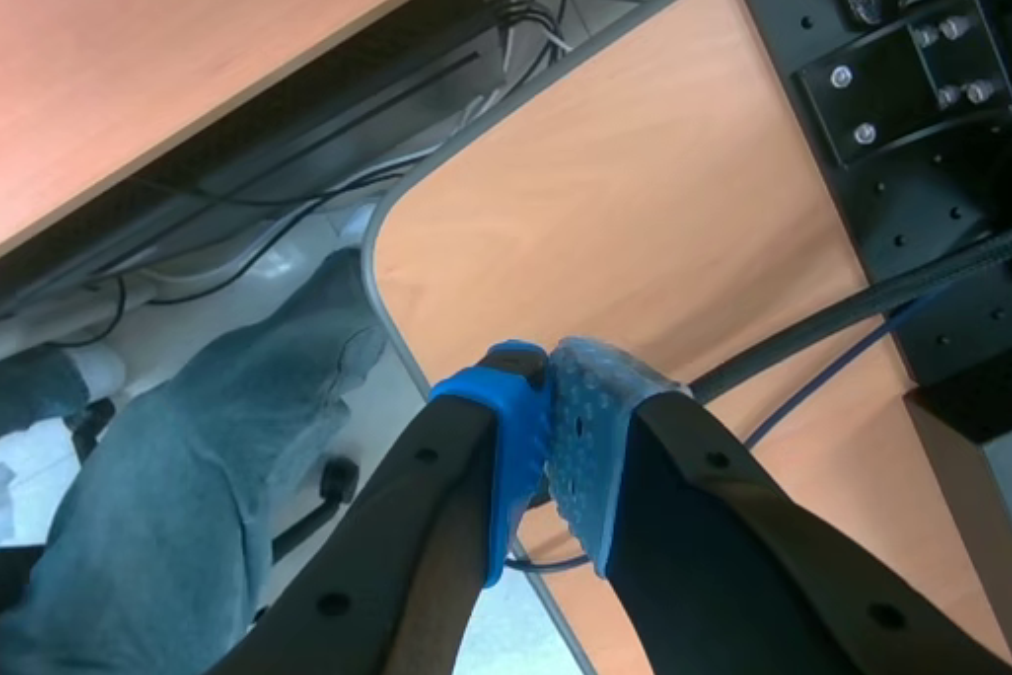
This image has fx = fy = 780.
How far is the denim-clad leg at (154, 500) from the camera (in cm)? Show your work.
Physical span ≈ 20.2 cm
Edges: (88, 460), (267, 567)
Apparent span = √((267 − 88)² + (567 − 460)²) = 209 px
Depth = focal length × physical span ÷ apparent span = 780 × 20.2 ÷ 209 = 75.4 cm
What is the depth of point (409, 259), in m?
0.424
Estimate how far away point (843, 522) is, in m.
0.450
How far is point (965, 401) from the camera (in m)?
0.393
